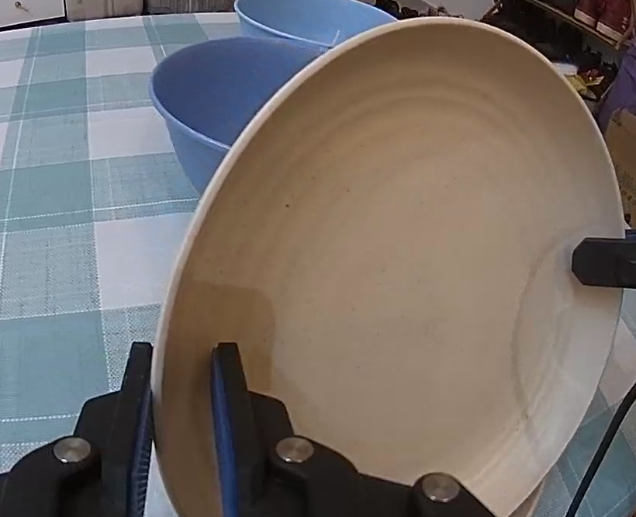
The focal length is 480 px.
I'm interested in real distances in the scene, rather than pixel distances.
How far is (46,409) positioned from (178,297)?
0.521ft

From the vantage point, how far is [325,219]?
0.14 m

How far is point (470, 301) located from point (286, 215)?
90 millimetres

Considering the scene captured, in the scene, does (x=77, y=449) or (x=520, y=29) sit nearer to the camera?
(x=77, y=449)

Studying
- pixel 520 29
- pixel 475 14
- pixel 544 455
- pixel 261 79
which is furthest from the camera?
pixel 475 14

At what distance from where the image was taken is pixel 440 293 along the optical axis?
17.2 cm

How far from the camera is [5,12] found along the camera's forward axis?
1.40m

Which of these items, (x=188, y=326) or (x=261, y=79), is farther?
(x=261, y=79)

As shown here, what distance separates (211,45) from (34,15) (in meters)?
1.73

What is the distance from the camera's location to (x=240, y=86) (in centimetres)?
36.0

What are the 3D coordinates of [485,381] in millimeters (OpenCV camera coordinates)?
(73, 50, 184)

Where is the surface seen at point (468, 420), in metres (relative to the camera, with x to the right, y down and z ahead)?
(0.065, 0.065, 0.180)

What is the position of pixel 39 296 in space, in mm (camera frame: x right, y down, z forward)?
(-168, 25, 250)

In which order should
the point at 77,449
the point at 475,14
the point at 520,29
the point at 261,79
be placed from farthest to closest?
the point at 475,14, the point at 520,29, the point at 261,79, the point at 77,449

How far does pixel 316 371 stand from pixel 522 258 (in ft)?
0.33

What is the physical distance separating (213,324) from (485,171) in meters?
0.11

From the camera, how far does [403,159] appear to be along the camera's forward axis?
14.8 centimetres

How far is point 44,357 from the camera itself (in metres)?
0.23

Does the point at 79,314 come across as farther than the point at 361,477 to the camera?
Yes

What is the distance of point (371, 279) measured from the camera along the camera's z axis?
0.15 m

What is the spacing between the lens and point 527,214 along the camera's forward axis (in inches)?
7.09

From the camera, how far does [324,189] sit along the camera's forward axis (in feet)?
0.45

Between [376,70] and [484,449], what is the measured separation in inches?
6.08
